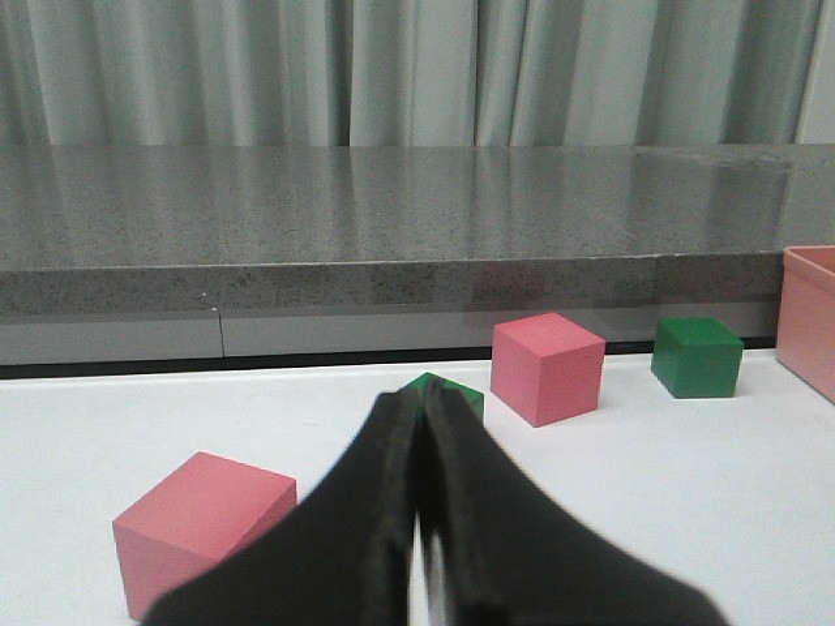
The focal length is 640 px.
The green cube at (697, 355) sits forty-three centimetres from the gripper's fingertips.
